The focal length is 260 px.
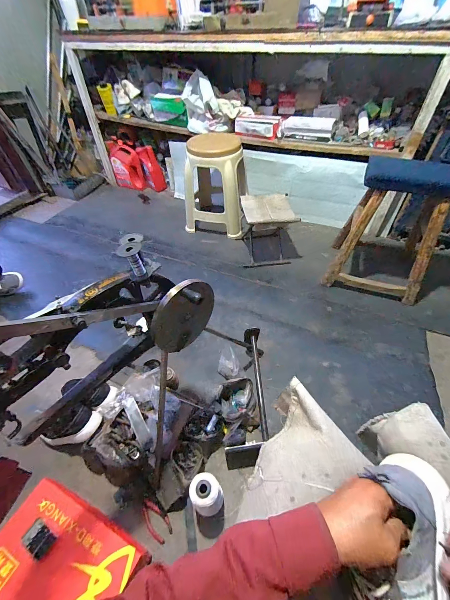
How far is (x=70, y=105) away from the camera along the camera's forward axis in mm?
1504

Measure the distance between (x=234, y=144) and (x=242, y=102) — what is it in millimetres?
290

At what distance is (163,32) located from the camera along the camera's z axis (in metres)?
1.11

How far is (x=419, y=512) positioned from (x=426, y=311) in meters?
0.96

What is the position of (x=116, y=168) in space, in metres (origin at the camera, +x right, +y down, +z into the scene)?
(-0.646, -0.782, 1.604)

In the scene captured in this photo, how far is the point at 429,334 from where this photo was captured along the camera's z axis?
951mm

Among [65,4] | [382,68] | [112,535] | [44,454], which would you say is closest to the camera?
[112,535]

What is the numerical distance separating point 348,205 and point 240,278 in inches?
28.12

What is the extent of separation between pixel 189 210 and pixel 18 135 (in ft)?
3.18

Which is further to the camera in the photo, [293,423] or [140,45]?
[140,45]

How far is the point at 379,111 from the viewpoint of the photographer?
1.12 meters

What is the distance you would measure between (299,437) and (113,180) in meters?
1.75

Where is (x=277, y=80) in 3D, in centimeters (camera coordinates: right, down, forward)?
(24.3, -100.3, 122.3)

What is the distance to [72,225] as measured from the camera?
141.0 centimetres

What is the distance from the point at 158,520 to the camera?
2.023 ft

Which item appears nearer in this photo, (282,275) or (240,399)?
(240,399)

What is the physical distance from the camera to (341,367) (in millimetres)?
877

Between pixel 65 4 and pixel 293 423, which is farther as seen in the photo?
pixel 65 4

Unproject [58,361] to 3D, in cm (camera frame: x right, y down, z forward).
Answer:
(-23.7, 8.8, 37.7)

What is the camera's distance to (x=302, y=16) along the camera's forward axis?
0.96 m

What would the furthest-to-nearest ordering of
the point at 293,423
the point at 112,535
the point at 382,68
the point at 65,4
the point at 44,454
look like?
the point at 65,4 > the point at 382,68 > the point at 44,454 > the point at 112,535 > the point at 293,423

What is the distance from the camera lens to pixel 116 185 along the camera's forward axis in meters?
1.65

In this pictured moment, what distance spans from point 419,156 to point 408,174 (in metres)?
0.07
